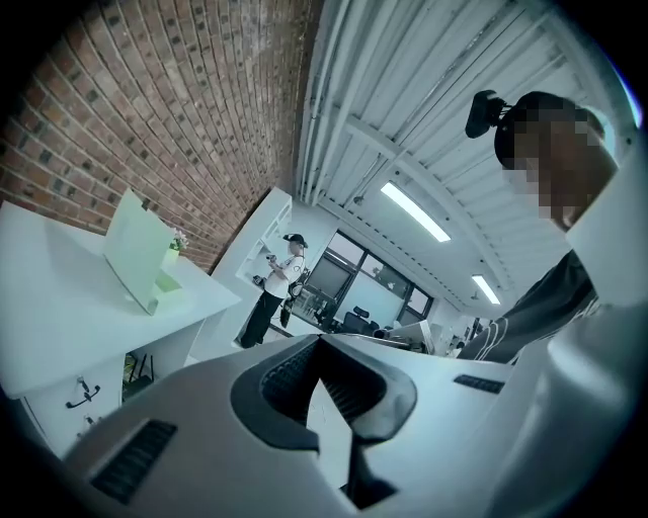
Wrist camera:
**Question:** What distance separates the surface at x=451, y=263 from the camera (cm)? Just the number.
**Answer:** 268.8

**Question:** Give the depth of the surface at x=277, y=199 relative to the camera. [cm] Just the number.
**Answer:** 177.1

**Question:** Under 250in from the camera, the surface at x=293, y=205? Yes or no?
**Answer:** Yes.

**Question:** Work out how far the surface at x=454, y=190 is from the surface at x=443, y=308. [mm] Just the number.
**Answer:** 3642

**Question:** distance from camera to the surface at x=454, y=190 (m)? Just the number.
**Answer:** 1.470

